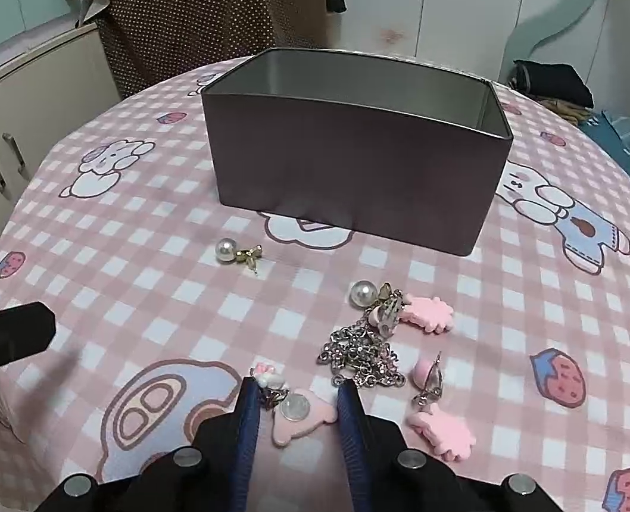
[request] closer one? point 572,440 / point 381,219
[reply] point 572,440
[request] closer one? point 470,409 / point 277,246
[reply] point 470,409
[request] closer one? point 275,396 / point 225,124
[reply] point 275,396
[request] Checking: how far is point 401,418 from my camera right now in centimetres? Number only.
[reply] 11.9
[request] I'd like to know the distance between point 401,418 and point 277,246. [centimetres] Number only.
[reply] 9.9
